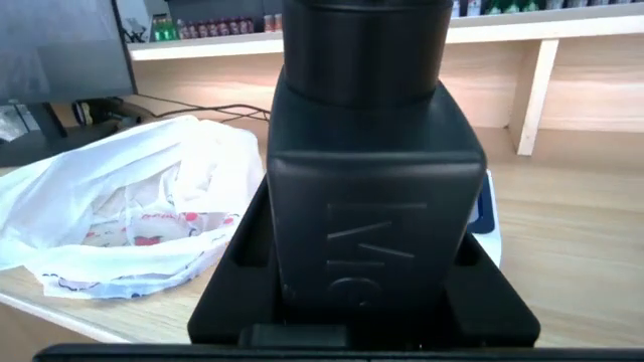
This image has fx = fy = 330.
How much farther off is the spot at pixel (79, 26) than the spot at pixel (138, 190)? Around 0.11 metres.
What's the distance from my viewpoint to the spot at pixel (165, 147)? Around 0.51 metres.
how far is it the spot at pixel (474, 113) to the spot at pixel (572, 198) Around 0.24 metres.
Work out how far the spot at pixel (611, 41) is from the camera's viewpoint. Around 0.45 metres.
Need the closer of the spot at pixel (572, 198) and the spot at pixel (474, 113) to the camera. The spot at pixel (572, 198).
